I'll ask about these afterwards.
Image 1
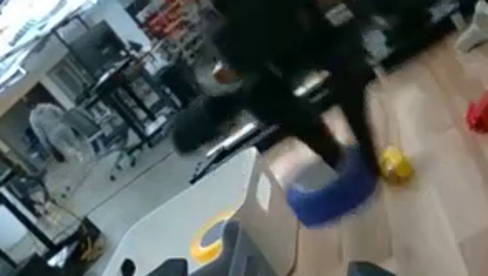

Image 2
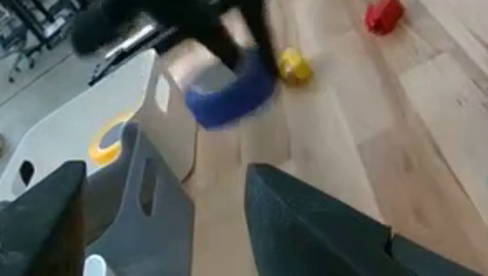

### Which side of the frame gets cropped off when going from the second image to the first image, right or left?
right

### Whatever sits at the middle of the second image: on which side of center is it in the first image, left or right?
right

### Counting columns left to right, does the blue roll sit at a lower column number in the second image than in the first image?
yes

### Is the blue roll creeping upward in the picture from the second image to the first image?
no

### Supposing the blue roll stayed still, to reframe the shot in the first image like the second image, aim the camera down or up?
down

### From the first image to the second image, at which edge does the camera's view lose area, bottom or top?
top

